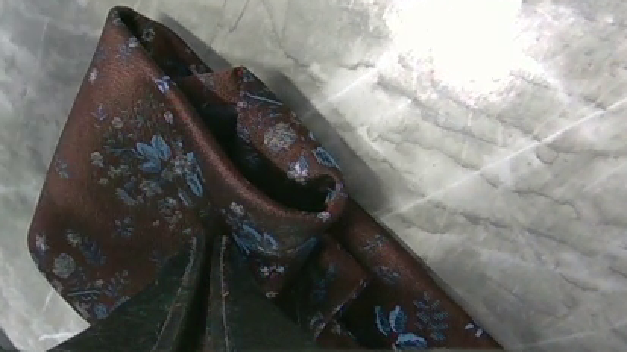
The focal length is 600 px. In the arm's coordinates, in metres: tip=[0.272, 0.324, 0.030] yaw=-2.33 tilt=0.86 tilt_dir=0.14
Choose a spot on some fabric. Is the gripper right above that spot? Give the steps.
Fabric: at (176, 149)
Where the gripper would land: (253, 228)
Gap right in the picture ≈ -0.002 m
Gap up in the picture ≈ 0.028 m
Picture right, in the arm's axes = (cos(yaw), sin(yaw)) = (cos(-2.33), sin(-2.33)) = (-0.688, -0.725)
Picture up, in the arm's axes = (-sin(yaw), cos(yaw)) = (0.725, -0.688)
Move = gap right × picture right + gap up × picture up = -0.002 × (-0.688, -0.725) + 0.028 × (0.725, -0.688) = (0.022, -0.018) m
Target = tip + move = (0.272, 0.324) + (0.022, -0.018) = (0.294, 0.306) m
Length of the move = √(0.022² + (-0.018)²) = 0.028 m
Lined up (within 0.02 m)? 0.028 ≥ 0.02, so no
